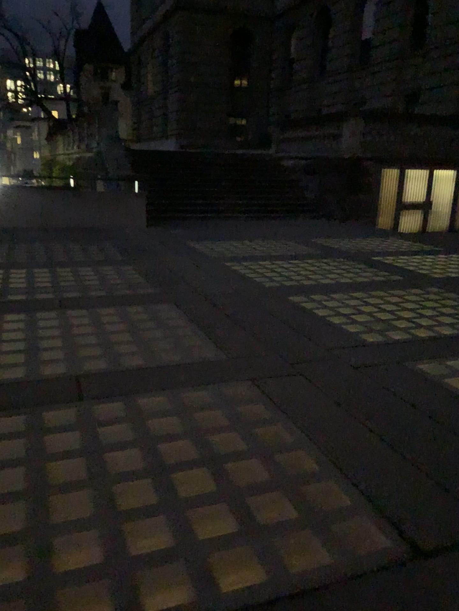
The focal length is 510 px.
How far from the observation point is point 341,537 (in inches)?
80.6

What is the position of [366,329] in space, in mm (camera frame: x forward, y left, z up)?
(4766, -1284, -287)

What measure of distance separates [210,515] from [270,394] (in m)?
1.27

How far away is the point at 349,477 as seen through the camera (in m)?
2.45

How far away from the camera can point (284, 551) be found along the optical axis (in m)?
1.96

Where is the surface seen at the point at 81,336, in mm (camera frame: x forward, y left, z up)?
(4195, 1213, -311)

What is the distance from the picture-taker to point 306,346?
14.0 feet

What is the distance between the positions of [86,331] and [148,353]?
719 millimetres

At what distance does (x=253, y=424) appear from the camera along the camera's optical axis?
2.91m

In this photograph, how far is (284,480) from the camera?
2410 mm

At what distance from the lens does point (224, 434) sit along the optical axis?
279 cm

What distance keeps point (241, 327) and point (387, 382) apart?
149 cm

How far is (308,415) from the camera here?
3055mm

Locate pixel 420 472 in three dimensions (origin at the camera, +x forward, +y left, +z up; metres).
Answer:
(2.51, -0.95, -0.86)

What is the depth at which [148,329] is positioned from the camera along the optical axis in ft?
14.6

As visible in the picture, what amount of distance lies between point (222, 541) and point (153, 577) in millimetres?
308

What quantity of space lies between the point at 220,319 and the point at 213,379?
4.47 feet
